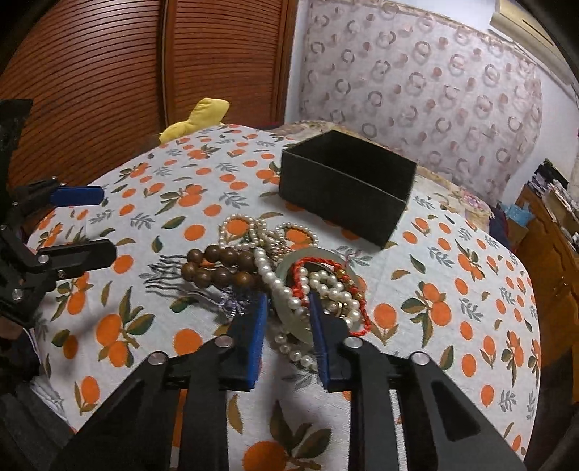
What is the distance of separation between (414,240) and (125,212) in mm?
336

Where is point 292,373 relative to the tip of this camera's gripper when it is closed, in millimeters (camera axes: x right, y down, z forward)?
(2, 44, -6)

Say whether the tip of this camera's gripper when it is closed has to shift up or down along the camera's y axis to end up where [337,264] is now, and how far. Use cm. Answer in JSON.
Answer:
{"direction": "up", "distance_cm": 2.2}

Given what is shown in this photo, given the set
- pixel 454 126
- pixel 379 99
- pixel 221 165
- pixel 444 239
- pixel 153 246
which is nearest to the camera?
pixel 153 246

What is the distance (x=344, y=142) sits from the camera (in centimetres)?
28.1

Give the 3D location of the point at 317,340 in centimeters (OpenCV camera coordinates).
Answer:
(1.2, 3.9, 8.4)

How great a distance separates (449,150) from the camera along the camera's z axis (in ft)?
4.73

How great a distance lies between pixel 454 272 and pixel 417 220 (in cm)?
8.6

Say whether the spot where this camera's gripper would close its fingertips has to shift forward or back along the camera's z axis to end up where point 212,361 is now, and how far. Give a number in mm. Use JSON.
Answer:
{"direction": "back", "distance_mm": 64}

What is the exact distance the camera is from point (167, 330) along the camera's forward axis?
0.13 m

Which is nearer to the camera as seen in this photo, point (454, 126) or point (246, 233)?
point (246, 233)

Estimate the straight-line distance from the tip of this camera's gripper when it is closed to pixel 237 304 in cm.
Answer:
3.6

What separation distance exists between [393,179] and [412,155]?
6.180 ft

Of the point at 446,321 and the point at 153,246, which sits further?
the point at 153,246

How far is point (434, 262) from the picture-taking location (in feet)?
0.66

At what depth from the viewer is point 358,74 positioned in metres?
1.49

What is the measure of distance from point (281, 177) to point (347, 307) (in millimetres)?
149

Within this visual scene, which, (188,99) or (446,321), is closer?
(446,321)

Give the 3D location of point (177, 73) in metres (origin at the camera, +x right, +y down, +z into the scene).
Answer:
(-0.421, -0.651, 0.583)

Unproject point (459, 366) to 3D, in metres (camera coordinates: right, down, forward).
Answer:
(0.141, 0.100, 0.122)

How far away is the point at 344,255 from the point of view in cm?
19.6

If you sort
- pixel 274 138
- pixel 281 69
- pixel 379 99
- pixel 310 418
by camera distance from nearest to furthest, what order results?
pixel 310 418, pixel 274 138, pixel 281 69, pixel 379 99

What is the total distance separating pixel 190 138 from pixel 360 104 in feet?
6.22

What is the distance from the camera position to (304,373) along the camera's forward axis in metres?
0.12

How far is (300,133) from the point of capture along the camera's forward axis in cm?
110.0

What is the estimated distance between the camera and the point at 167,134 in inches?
18.65

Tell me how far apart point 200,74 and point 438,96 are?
1.78 m
